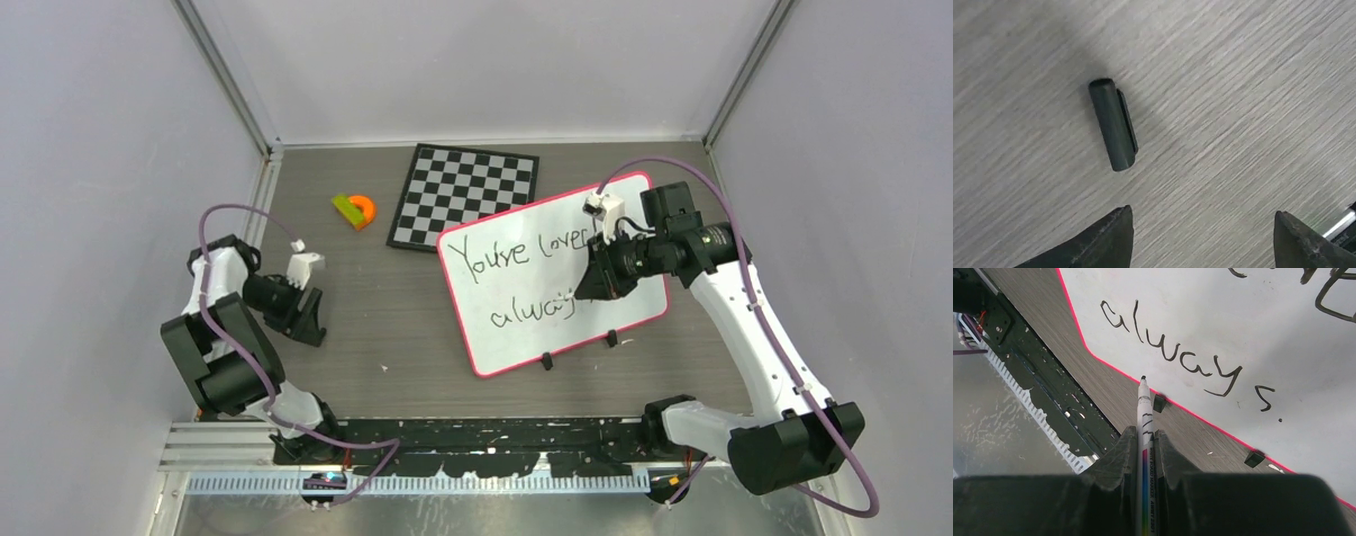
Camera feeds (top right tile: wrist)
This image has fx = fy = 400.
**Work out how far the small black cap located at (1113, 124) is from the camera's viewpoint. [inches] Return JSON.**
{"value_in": 6.9}

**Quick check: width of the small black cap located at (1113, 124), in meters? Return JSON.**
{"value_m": 0.014}

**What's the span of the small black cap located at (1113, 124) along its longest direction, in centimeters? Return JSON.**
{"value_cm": 4.4}

